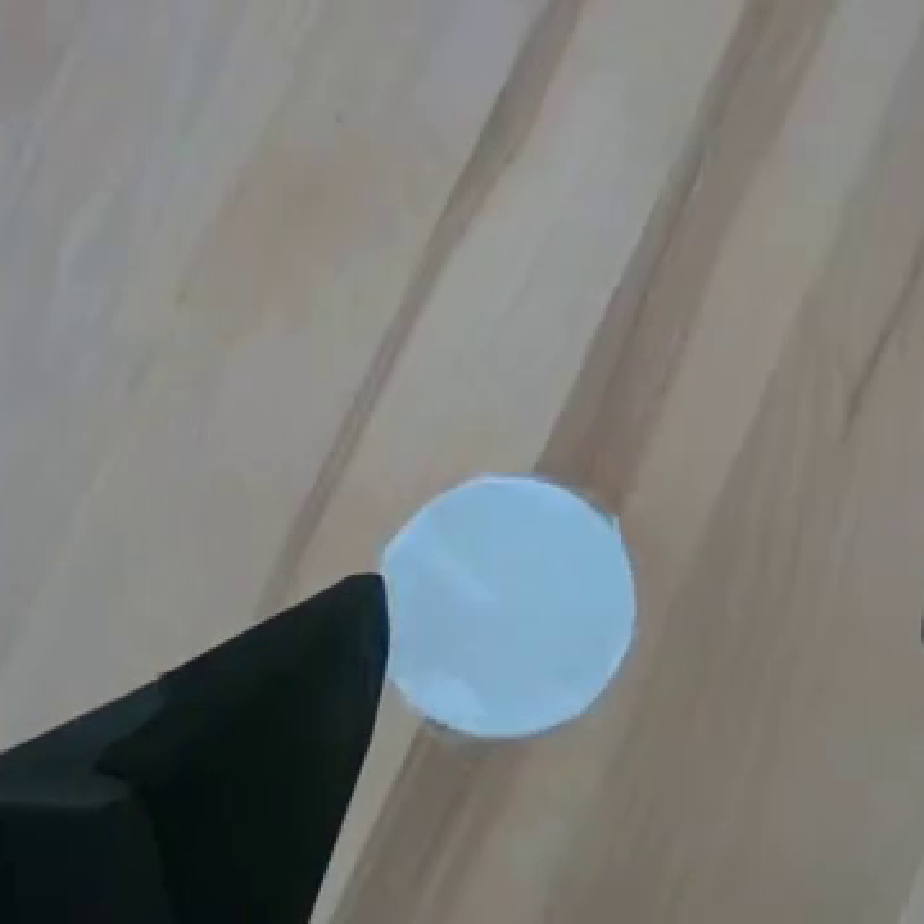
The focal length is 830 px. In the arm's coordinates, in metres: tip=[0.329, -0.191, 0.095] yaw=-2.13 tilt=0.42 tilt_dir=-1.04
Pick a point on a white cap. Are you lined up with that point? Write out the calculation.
White cap: at (506, 609)
Going straight down, the gripper lands at: (603, 584)
Offset right in the image ≈ -0.018 m
Offset up in the image ≈ -0.004 m
Image right, in the arm's axes = (cos(yaw), sin(yaw)) = (cos(-2.13), sin(-2.13)) = (-0.531, -0.848)
Image up, in the arm's axes = (-sin(yaw), cos(yaw)) = (0.848, -0.531)
Move = offset right · image right + offset up · image up = -0.018 · (-0.531, -0.848) + (-0.004) · (0.848, -0.531) = (0.006, 0.017) m
New position = tip + move = (0.329, -0.191) + (0.006, 0.017) = (0.335, -0.174) m
Distance to move = √(0.006² + 0.017²) = 0.018 m
Lined up (within 0.02 m)? 0.018 < 0.02, so yes
